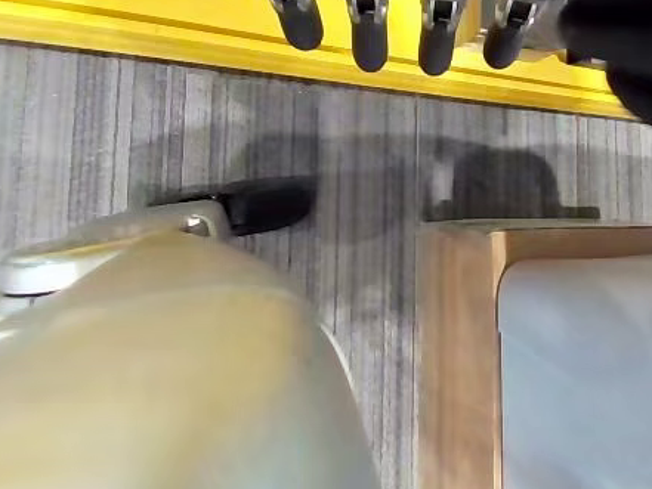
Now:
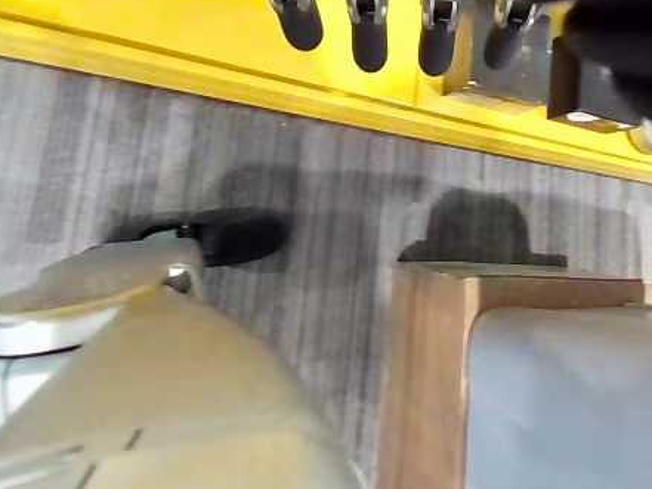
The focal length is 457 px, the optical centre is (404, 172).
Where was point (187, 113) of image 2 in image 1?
[203, 86]
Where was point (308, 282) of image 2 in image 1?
[337, 246]
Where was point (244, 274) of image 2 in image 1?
[275, 240]
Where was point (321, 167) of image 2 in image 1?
[341, 132]
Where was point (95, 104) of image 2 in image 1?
[115, 83]
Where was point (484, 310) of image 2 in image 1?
[512, 263]
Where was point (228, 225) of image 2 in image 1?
[254, 194]
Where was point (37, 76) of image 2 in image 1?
[58, 59]
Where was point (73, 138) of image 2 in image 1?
[98, 118]
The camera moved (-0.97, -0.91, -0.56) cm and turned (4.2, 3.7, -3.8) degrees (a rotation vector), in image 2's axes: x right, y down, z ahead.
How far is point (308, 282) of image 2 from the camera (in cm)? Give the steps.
Match in image 1: (337, 246)
Lens distortion: small
With the camera's turn undone = (337, 246) rotated by (-4.2, -3.7, 3.8) degrees = (299, 276)
Shift in x = 299 - 308 = -9 px, too small to triangulate
Estimated depth ~ 60.8 cm
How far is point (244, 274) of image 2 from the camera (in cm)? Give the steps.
Match in image 1: (275, 240)
Lens distortion: small
With the camera's turn undone = (275, 240) rotated by (-4.2, -3.7, 3.8) degrees = (235, 266)
Shift in x = 235 - 244 = -9 px, too small to triangulate
Estimated depth ~ 57.5 cm
